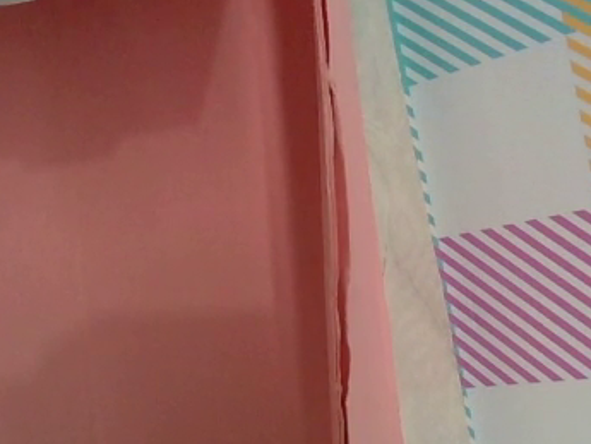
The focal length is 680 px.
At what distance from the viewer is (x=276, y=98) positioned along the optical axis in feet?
0.487

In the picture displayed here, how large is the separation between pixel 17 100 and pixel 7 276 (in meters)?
0.039

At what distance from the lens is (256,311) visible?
14.6cm

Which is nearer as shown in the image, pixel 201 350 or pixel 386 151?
pixel 201 350

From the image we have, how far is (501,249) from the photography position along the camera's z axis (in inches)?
14.17

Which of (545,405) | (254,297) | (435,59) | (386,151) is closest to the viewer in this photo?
(254,297)

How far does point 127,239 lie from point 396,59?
0.242 meters

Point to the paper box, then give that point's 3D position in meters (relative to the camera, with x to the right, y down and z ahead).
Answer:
(98, 252), at (-0.043, 0.007, 0.150)

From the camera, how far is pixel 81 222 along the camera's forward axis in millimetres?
151

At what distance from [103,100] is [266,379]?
2.78 inches

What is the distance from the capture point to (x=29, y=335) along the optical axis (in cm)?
15.1

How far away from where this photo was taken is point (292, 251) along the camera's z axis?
0.479ft

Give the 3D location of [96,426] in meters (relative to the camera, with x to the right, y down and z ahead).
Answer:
(-0.044, 0.045, 0.147)

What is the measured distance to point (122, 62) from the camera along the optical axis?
0.152 metres

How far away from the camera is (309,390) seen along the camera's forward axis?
142 mm

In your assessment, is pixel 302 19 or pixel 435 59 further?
pixel 435 59

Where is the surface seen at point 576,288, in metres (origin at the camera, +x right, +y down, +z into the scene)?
(0.145, 0.034, 0.337)

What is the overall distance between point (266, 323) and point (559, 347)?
251 millimetres
